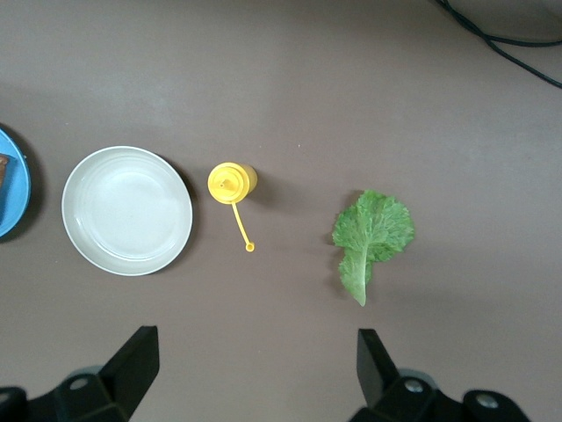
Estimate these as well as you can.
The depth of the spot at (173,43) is 50 cm.
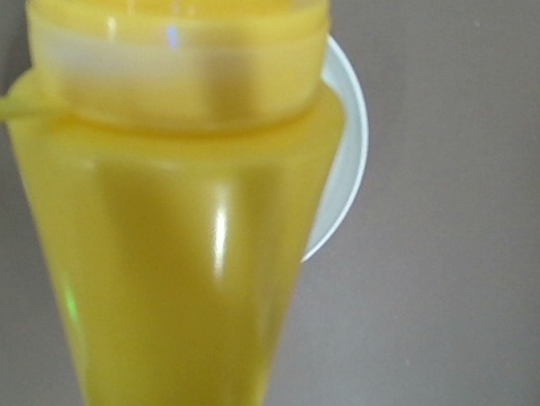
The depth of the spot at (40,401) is 39 cm.
